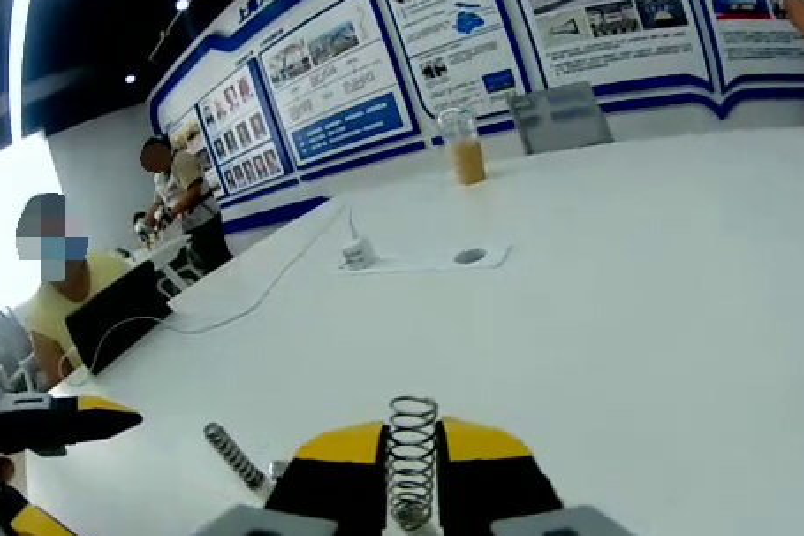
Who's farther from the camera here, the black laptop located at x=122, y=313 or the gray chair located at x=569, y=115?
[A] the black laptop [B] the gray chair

[B] the gray chair

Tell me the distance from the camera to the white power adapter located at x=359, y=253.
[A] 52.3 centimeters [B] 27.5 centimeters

[A] 52.3 centimeters

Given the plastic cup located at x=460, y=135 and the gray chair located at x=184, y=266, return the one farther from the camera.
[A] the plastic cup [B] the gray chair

[B] the gray chair

